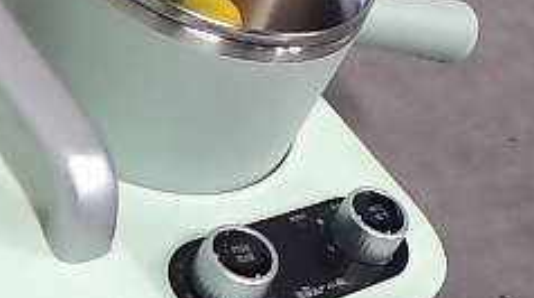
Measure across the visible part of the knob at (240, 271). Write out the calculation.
Real size ≈ 3.2 cm
Endpoints: (199, 251), (269, 286)
Size in the image = √((269 − 199)² + (286 − 251)²) = 78 px
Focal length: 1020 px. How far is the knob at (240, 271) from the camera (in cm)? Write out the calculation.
Distance from the camera = focal length × real size ÷ size in the image = 1020 × 3.2 ÷ 78 = 41.8 cm
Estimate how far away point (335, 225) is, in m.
0.467
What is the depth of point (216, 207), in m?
0.457
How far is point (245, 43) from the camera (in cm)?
39.1
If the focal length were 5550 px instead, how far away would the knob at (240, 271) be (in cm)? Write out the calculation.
Distance from the camera = focal length × real size ÷ size in the image = 5550 × 3.2 ÷ 78 = 227.7 cm
